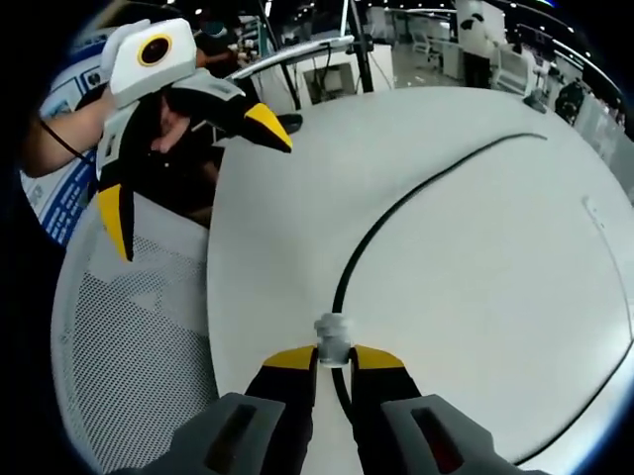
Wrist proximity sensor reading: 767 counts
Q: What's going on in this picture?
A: Black and yellow gripper jaws hold a small whitish fitting by a black cable on a white table, while another gripper is held at the upper left and an office-like room is visible behind.
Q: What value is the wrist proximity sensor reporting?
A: 767 counts
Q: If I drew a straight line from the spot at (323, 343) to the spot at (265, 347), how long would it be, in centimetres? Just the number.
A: 8
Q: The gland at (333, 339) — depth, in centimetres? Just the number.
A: 11
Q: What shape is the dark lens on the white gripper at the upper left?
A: Round
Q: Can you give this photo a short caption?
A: A gripper holds a small pale fitting over a white table with a black cable.
